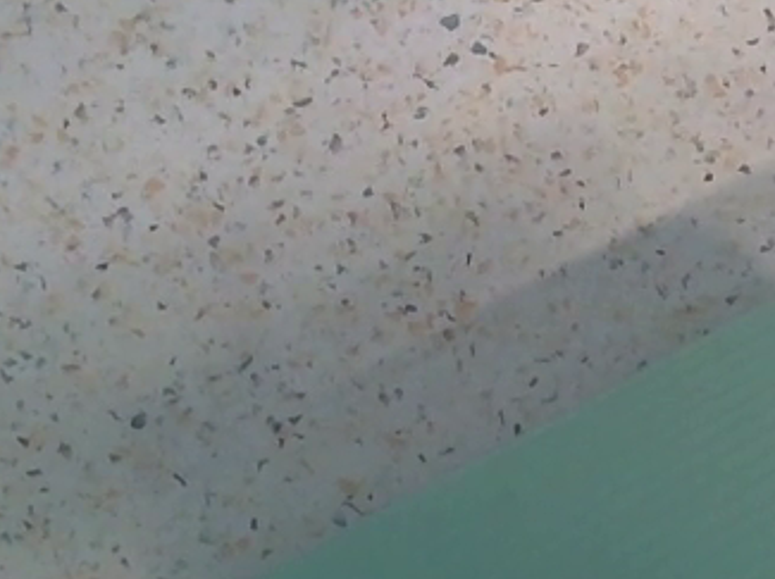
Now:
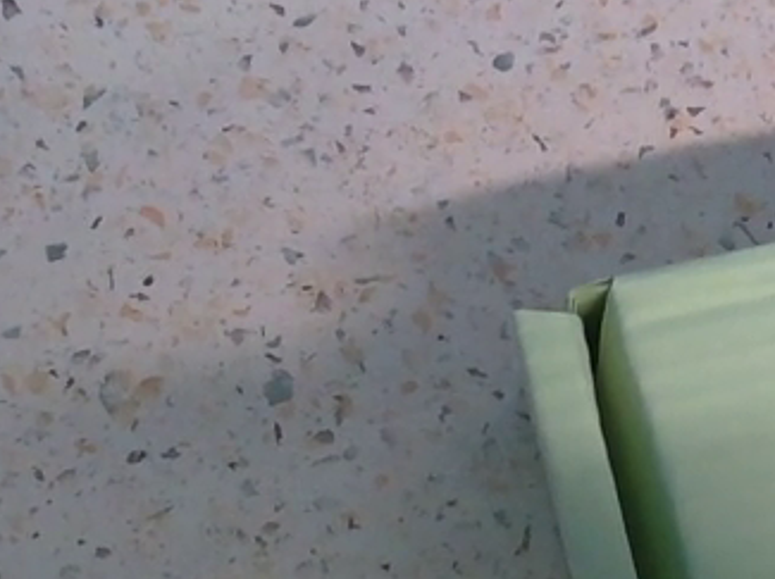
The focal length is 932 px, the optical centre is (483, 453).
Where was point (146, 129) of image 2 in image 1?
out of view
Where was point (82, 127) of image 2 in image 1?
out of view
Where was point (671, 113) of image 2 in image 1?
[277, 427]
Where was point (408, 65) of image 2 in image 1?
[66, 444]
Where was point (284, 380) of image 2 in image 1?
out of view
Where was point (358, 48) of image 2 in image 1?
[25, 441]
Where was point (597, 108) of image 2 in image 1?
[219, 439]
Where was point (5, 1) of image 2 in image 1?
out of view
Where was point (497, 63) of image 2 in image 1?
[134, 423]
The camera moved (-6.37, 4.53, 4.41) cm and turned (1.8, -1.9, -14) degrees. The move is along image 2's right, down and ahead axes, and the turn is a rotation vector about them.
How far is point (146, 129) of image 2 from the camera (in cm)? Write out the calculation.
Same point in image 1: out of view, so can't triangulate
Depth by eye ~ 14.1 cm
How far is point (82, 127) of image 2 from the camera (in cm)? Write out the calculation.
Same point in image 1: out of view, so can't triangulate
Depth by eye ~ 14.0 cm
